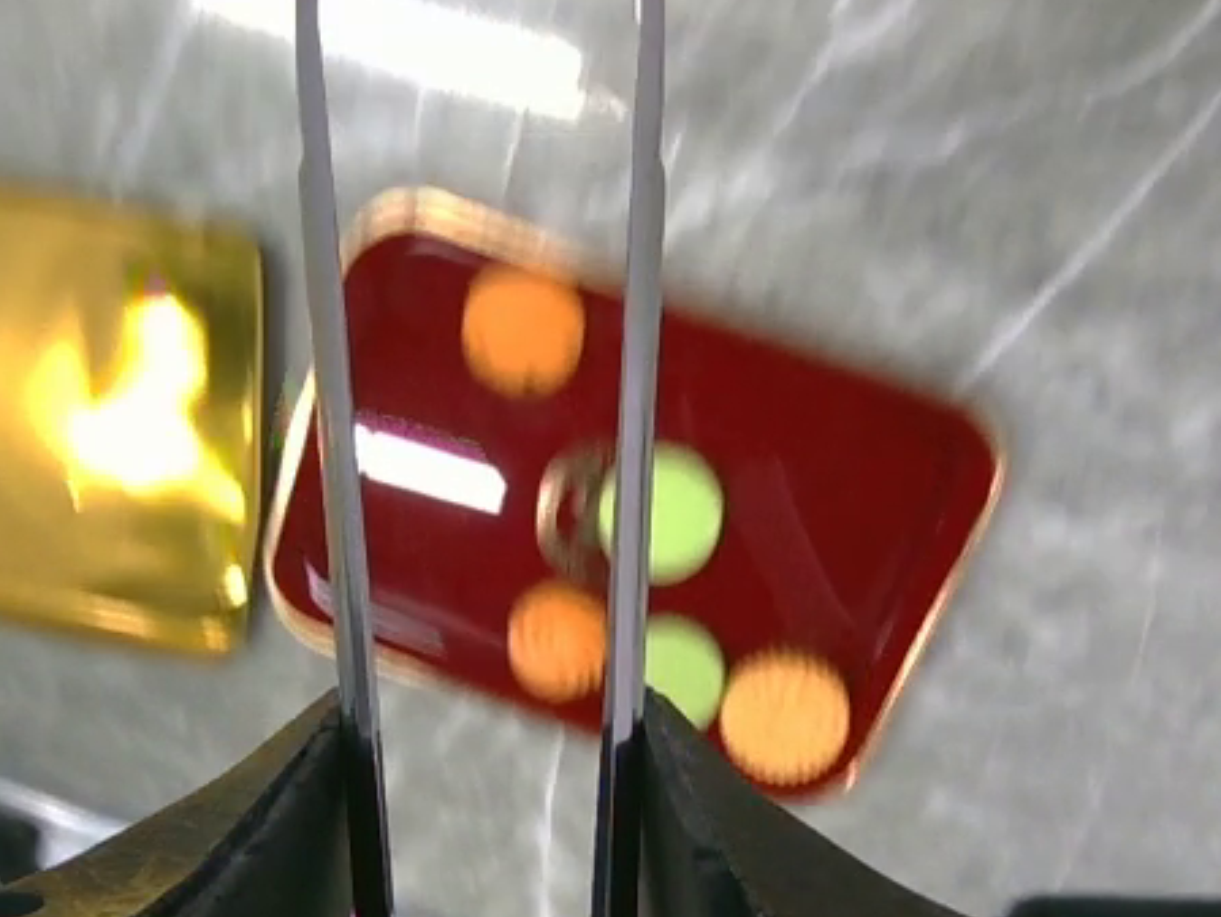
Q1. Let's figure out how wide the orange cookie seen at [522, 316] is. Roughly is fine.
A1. Probably around 4 cm.

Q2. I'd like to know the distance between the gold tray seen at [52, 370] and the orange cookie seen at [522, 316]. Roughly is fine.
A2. Around 19 cm, point to point.

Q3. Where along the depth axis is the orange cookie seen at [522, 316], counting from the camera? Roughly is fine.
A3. I'd say 38 cm.

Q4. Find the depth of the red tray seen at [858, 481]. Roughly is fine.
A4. Somewhere near 38 cm.

